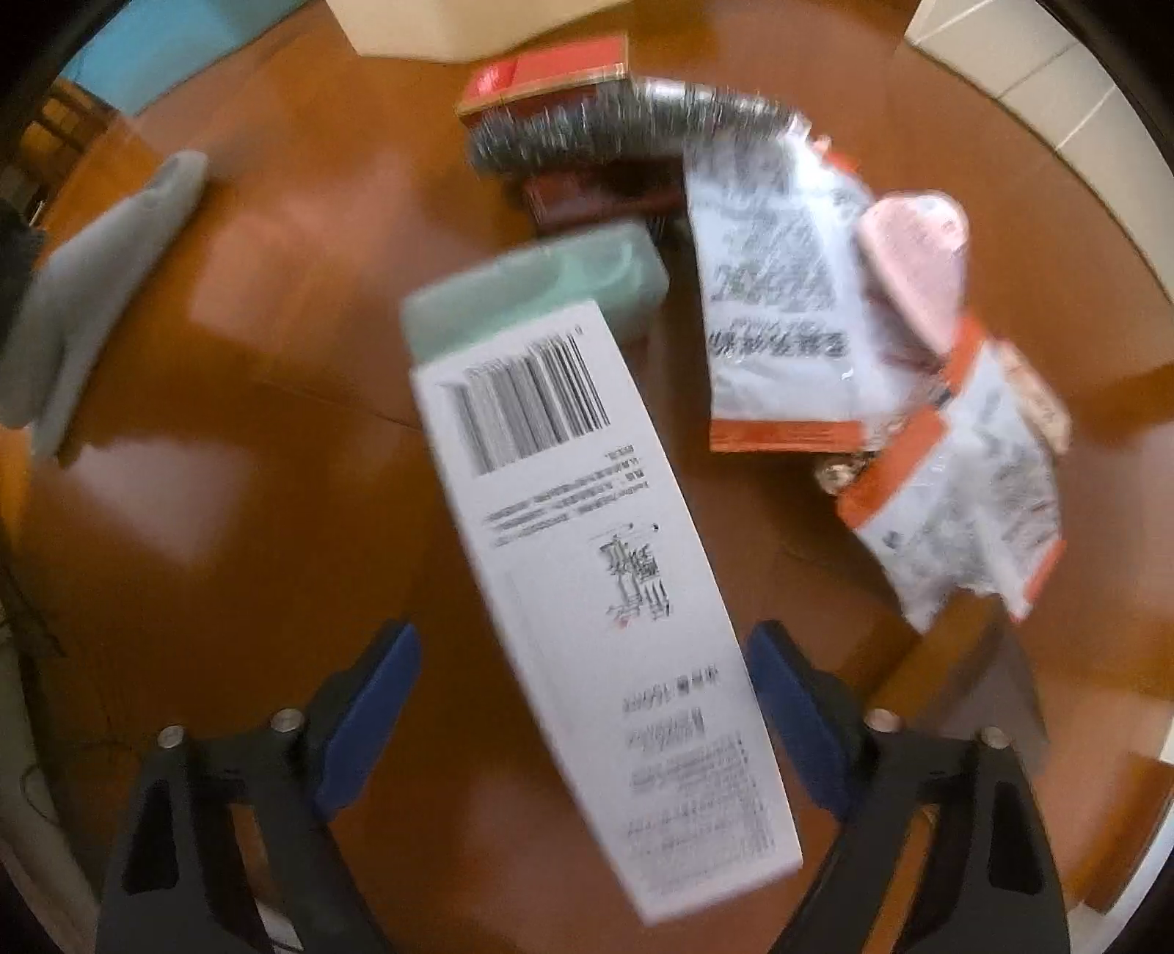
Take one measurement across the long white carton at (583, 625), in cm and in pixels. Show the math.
Actual span ≈ 5.7 cm
Opposite edges: (507, 654), (713, 576)
Span in the image = √((713 - 507)² + (654 - 576)²) = 220 px
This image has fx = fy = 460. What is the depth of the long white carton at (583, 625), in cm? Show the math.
Depth = focal length · actual span / span in the image = 460 · 5.7 / 220 = 11.9 cm
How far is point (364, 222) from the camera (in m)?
0.231
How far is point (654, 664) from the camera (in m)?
0.112
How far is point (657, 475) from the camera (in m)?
0.118
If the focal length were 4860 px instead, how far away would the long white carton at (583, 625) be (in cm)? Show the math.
Depth = focal length · actual span / span in the image = 4860 · 5.7 / 220 = 125.9 cm
